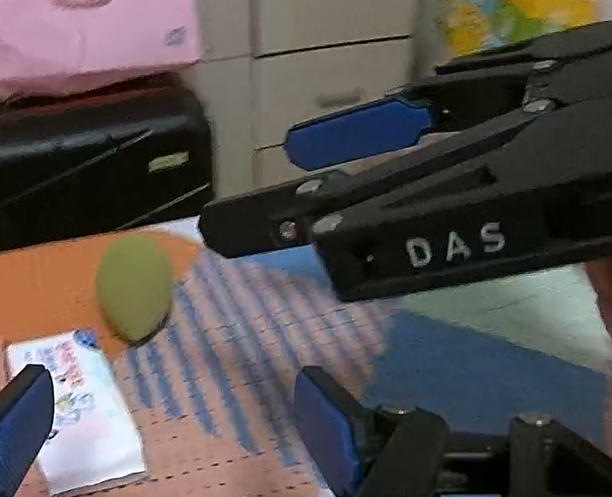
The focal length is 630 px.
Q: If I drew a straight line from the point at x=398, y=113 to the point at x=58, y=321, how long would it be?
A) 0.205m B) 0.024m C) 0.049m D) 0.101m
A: A
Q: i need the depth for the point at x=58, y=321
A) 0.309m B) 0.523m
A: A
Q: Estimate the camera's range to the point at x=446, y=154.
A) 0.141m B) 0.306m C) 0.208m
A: A
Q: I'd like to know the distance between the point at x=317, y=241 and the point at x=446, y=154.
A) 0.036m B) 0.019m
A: A
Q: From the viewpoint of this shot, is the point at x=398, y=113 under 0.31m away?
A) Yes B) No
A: A
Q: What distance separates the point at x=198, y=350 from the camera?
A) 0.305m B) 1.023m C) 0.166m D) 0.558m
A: A
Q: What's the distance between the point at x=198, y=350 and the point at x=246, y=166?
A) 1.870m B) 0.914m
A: B
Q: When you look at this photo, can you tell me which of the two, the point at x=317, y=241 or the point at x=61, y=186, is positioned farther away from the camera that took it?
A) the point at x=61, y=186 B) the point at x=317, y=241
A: A
